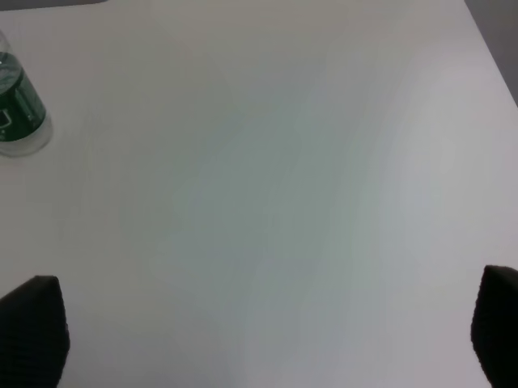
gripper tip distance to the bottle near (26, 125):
0.314 m
